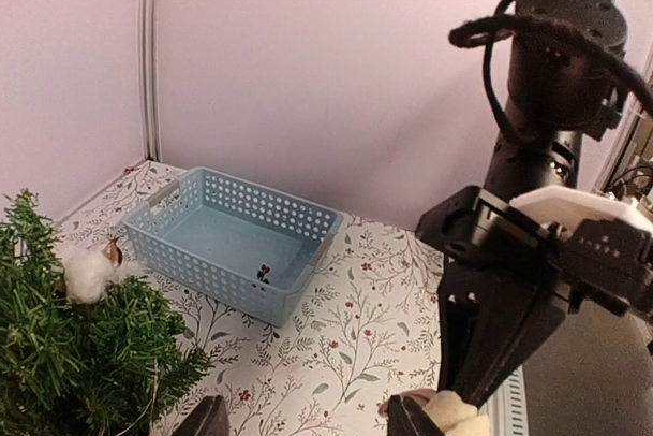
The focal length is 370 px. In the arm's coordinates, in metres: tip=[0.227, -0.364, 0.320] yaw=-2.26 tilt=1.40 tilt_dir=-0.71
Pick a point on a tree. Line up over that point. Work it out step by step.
Tree: pixel (58, 373)
Spot straight below the gripper: below the image
Gap right in the image ≈ -0.119 m
Gap up in the image ≈ 0.030 m
Image right, in the arm's axes = (cos(yaw), sin(yaw)) = (cos(-2.26), sin(-2.26)) = (-0.636, -0.772)
Image up, in the arm's axes = (-sin(yaw), cos(yaw)) = (0.772, -0.636)
Move = gap right × image right + gap up × image up = -0.119 × (-0.636, -0.772) + 0.030 × (0.772, -0.636) = (0.099, 0.073) m
Target = tip + move = (0.227, -0.364) + (0.099, 0.073) = (0.326, -0.291) m
Length of the move = √(0.099² + 0.073²) = 0.123 m
Already lined up (within 0.02 m)? 0.123 ≥ 0.02, so no
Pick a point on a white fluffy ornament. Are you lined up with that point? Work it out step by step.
White fluffy ornament: pixel (85, 272)
Spot straight below the gripper: below the image
Gap right in the image ≈ -0.135 m
Gap up in the image ≈ 0.103 m
Image right, in the arm's axes = (cos(yaw), sin(yaw)) = (cos(-2.26), sin(-2.26)) = (-0.636, -0.772)
Image up, in the arm's axes = (-sin(yaw), cos(yaw)) = (0.772, -0.636)
Move = gap right × image right + gap up × image up = -0.135 × (-0.636, -0.772) + 0.103 × (0.772, -0.636) = (0.165, 0.039) m
Target = tip + move = (0.227, -0.364) + (0.165, 0.039) = (0.392, -0.325) m
Length of the move = √(0.165² + 0.039²) = 0.170 m
Lined up (within 0.02 m)? 0.170 ≥ 0.02, so no
